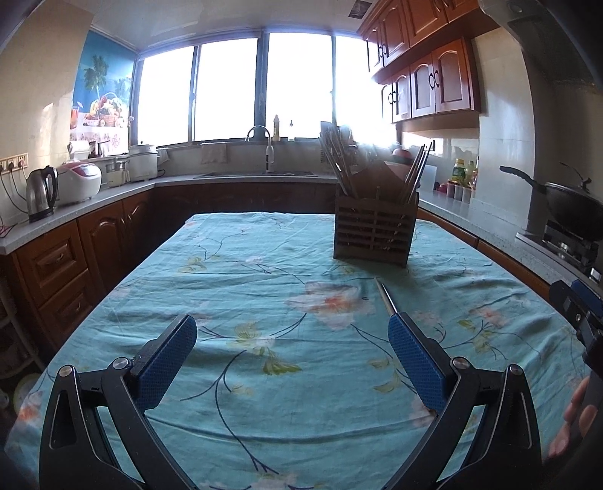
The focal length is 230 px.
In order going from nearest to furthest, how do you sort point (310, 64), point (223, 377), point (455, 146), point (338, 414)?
point (338, 414), point (223, 377), point (455, 146), point (310, 64)

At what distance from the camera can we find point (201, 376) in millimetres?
173

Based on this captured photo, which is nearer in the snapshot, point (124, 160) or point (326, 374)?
point (326, 374)

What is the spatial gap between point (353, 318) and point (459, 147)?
1.481 m

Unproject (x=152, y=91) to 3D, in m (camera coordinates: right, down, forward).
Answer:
(-1.364, -1.545, 1.622)

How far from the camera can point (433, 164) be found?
140.3 cm

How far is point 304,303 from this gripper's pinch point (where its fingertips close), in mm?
163

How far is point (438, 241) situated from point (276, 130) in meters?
1.574

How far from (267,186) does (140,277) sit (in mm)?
1105

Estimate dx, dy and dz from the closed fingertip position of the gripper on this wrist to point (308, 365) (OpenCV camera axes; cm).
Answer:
(1.7, 7.4, 6.4)

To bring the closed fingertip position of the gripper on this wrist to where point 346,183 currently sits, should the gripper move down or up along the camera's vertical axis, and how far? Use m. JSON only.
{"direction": "up", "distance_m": 0.142}

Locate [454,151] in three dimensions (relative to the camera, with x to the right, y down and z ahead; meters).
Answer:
(1.069, -0.622, 1.141)

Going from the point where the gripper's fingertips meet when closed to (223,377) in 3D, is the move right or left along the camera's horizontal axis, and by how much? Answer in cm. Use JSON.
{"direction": "left", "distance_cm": 5.8}

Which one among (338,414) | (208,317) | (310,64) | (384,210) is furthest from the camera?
(310,64)

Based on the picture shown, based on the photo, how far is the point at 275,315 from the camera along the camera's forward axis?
0.867 ft

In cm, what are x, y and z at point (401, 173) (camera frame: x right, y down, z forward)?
(83.7, -55.5, 153.8)

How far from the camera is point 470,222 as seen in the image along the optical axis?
52.7 cm

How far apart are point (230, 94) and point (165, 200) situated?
1.183m

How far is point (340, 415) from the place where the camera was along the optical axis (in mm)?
142

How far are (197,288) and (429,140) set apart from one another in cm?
185.6

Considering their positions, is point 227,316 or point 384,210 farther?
point 384,210

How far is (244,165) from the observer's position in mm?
1772

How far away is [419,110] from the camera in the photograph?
42.53 inches

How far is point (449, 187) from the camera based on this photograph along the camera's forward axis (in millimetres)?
997

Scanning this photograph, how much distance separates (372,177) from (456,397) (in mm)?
415

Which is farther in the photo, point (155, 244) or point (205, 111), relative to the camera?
point (205, 111)

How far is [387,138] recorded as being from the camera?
1.867 metres
